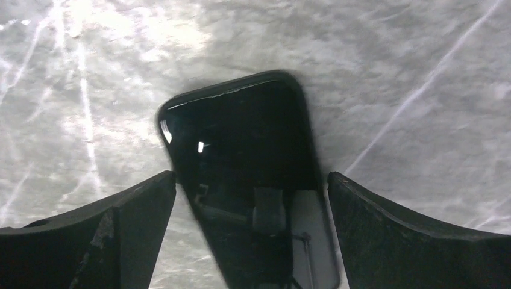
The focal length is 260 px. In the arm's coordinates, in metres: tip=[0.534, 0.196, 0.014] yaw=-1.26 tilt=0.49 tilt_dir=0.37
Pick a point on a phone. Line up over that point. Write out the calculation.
Phone: pixel (241, 151)
Spot straight below the gripper: (250, 176)
Gap right in the picture ≈ -0.004 m
Gap up in the picture ≈ 0.016 m
Picture right, in the arm's axes = (cos(yaw), sin(yaw)) = (cos(-1.26), sin(-1.26)) = (0.306, -0.952)
Picture up, in the arm's axes = (-sin(yaw), cos(yaw)) = (0.952, 0.306)
Move = gap right × picture right + gap up × picture up = -0.004 × (0.306, -0.952) + 0.016 × (0.952, 0.306) = (0.014, 0.009) m
New position = tip + move = (0.534, 0.196) + (0.014, 0.009) = (0.548, 0.205) m
Length of the move = √(0.014² + 0.009²) = 0.017 m
Already lined up (within 0.02 m)? 0.017 < 0.02, so yes
